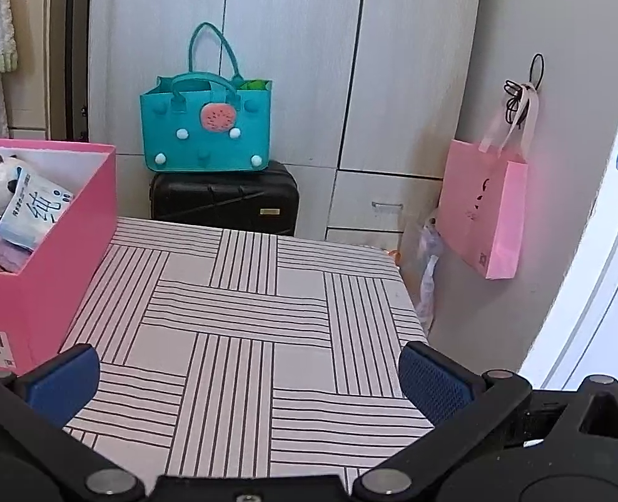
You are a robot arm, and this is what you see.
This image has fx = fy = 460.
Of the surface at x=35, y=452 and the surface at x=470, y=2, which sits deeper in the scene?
the surface at x=470, y=2
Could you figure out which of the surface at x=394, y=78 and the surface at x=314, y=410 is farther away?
the surface at x=394, y=78
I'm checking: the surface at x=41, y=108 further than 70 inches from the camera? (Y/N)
N
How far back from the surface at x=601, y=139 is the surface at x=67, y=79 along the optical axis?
about 6.2 inches
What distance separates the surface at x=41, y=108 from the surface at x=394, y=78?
about 40.5 inches
